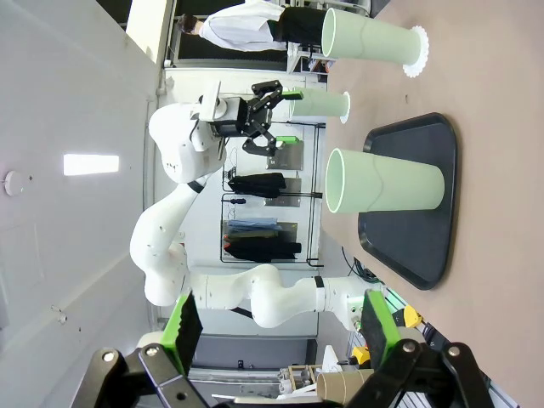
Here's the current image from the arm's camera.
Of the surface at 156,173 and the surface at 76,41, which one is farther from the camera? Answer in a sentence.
It's the surface at 156,173.

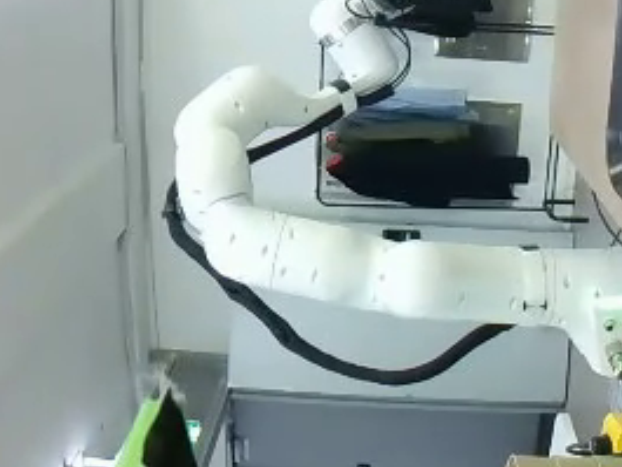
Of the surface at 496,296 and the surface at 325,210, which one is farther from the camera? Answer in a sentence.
It's the surface at 325,210.

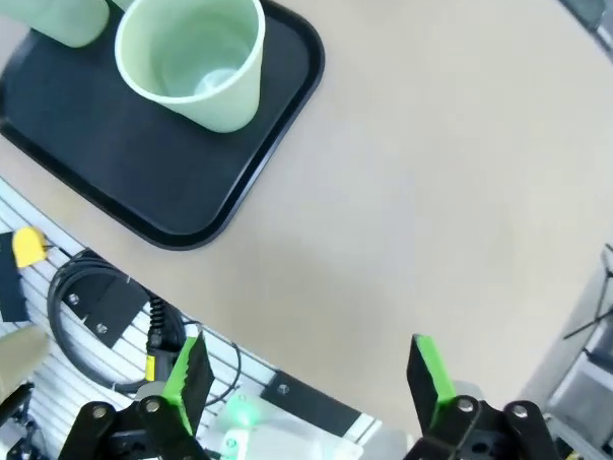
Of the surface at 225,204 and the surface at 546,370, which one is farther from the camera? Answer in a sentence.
It's the surface at 546,370.

